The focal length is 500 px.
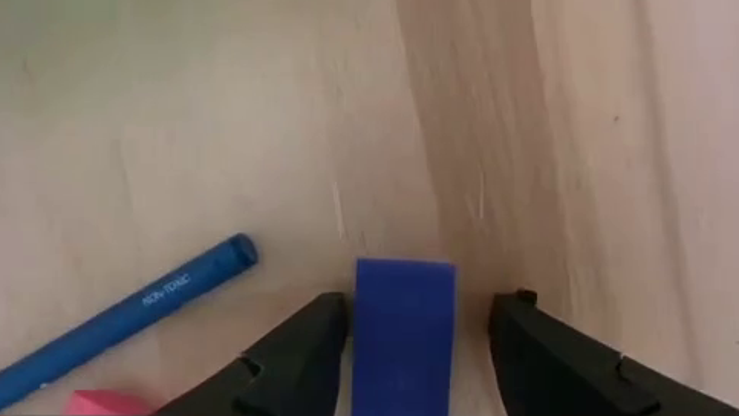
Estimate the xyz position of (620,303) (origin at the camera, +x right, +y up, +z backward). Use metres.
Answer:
(0.056, -0.021, -0.108)

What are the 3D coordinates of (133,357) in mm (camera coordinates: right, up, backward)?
(-53, -34, -111)

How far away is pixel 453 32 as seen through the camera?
105 mm

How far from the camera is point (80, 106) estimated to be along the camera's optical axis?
107 millimetres

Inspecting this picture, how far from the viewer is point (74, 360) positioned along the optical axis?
0.107m

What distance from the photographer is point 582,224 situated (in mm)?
107

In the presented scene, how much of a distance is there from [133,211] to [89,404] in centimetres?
4.3

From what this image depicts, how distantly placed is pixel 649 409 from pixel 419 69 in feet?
0.248

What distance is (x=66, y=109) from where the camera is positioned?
10.8 cm

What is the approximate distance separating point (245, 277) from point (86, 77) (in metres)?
0.055

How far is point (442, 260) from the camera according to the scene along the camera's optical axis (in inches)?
4.25

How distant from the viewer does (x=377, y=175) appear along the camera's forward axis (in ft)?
0.352

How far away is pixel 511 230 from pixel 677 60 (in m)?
0.050

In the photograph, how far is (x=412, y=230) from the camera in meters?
0.108

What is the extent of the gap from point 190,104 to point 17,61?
38 mm

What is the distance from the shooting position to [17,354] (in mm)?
111

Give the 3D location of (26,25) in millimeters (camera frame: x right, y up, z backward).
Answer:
(-73, 39, -107)

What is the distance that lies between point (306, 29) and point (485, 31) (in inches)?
1.49
